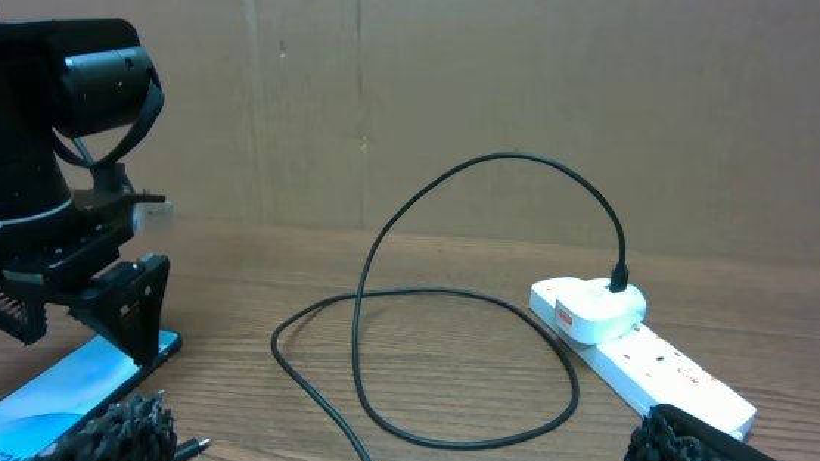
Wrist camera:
Please estimate how far the phone lies ahead of the gripper tips along its pointing axis. I need it in cm.
Answer: 22.0cm
Tell me the sideways distance I'd have to cover to line up with the phone. I need it in cm.
Answer: 24.8cm left
